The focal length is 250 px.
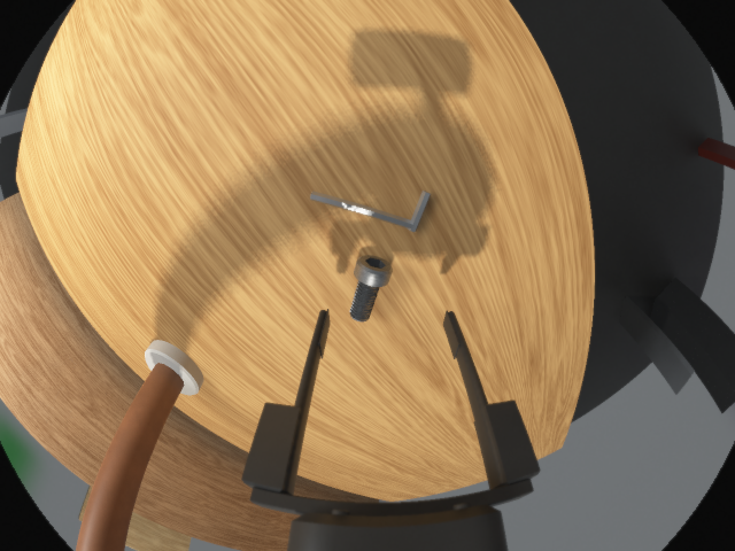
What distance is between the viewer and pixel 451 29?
3.76 inches

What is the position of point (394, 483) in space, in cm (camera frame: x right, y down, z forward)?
(7.1, 55.1, 50.0)

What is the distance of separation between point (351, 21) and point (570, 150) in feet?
0.579

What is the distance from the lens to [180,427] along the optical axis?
0.347m

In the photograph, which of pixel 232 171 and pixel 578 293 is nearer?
pixel 232 171

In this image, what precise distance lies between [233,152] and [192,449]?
0.557 meters

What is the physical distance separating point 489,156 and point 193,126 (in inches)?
8.06

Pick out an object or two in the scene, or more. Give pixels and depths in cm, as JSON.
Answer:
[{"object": "bolt", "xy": [371, 280], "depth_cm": 15.7}, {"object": "hex key", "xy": [377, 212], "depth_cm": 15.5}]

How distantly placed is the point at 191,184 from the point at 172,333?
0.181 meters

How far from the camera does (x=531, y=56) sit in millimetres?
97

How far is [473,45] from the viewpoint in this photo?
0.100m

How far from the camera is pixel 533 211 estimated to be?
0.156 m

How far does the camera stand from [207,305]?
0.200m

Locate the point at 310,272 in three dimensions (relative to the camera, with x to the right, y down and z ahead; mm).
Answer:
(-42, -2, 183)

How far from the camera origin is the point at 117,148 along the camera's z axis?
0.120 meters

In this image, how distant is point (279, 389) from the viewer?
0.261 m

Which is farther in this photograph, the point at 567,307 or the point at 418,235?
the point at 567,307
